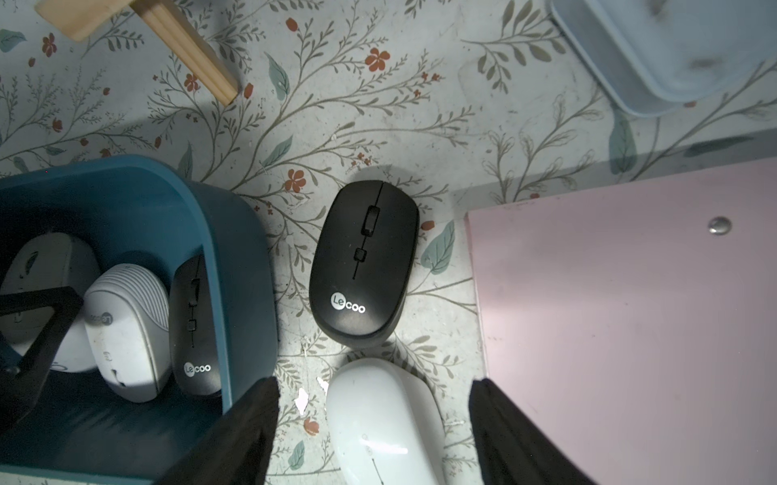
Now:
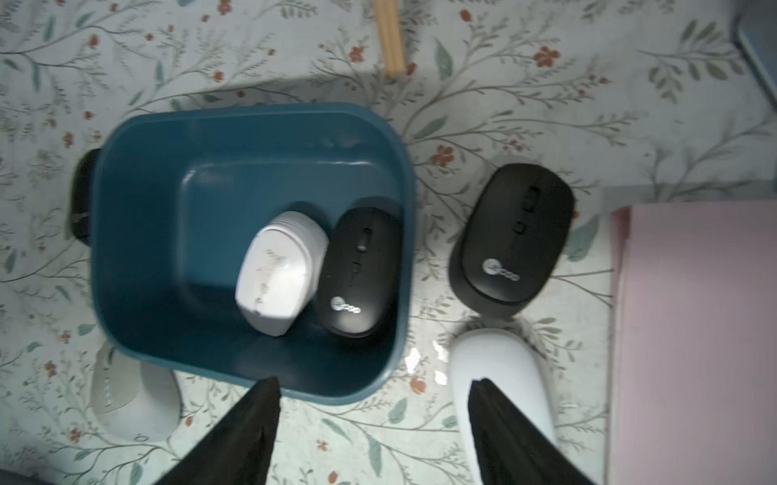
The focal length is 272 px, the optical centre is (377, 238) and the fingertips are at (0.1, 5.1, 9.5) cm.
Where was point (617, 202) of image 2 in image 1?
[467, 205]
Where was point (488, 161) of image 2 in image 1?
[339, 180]
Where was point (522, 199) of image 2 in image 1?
[361, 222]
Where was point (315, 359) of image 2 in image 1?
[188, 422]
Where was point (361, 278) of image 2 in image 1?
[200, 335]
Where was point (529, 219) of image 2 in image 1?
[369, 244]
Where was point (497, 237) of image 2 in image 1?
[339, 268]
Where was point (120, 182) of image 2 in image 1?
out of view
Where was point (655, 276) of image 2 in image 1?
[502, 286]
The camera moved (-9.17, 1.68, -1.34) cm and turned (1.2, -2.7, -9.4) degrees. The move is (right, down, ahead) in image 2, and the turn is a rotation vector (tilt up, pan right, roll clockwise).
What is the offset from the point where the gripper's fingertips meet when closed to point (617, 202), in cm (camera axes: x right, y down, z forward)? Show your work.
Match in image 1: (467, 205)
Lens distortion: small
Corrected for the turn = (467, 205) rotated by (-1.2, 2.7, 9.4) degrees = (485, 227)
Parallax in x = 485 - 617 = -132 px
Pixels from centre = 485 - 377 = 108 px
Depth = (focal length * move right - pixels from centre * move ahead) / parallax = (272 * (-9.17) - 108 * (-1.34)) / (-132) = (-2494.24 - (-144.72)) / (-132) = -2349.52 / (-132) = 17.8 cm
Right of the camera ~ 15.8 cm
Down from the camera ~ -2.2 cm
Offset = (right, down, depth) - fingertips = (15.8, -2.2, 17.8) - (0.1, 5.1, 9.5) = (15.7, -7.3, 8.3) cm
Between the fingers? no
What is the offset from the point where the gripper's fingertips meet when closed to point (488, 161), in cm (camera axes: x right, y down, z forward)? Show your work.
Match in image 1: (339, 180)
Lens distortion: small
Corrected for the turn = (339, 180) rotated by (-1.2, 2.7, 9.4) degrees = (361, 182)
Parallax in x = 361 - 488 = -127 px
Pixels from centre = 361 - 377 = -16 px
Depth = (focal length * move right - pixels from centre * move ahead) / parallax = (272 * (-9.17) - (-16) * (-1.34)) / (-127) = (-2494.24 - 21.44) / (-127) = -2515.68 / (-127) = 19.8 cm
Right of the camera ~ 8.1 cm
Down from the camera ~ -5.2 cm
Offset = (right, down, depth) - fingertips = (8.1, -5.2, 19.8) - (0.1, 5.1, 9.5) = (8.0, -10.3, 10.3) cm
Between the fingers? no
